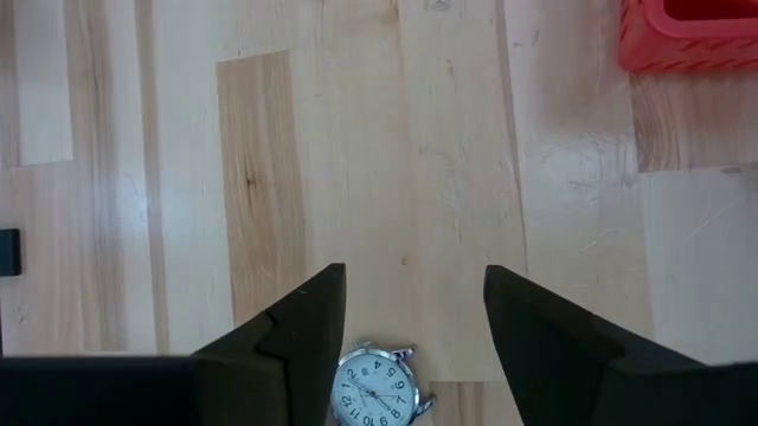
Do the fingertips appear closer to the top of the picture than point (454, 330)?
Yes.
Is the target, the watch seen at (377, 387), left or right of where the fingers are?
Left.
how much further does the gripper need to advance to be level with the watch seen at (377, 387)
3 cm.
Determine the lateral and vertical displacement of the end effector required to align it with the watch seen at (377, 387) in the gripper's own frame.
Left 1 cm, down 7 cm.
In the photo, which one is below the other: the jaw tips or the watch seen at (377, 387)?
The watch seen at (377, 387).
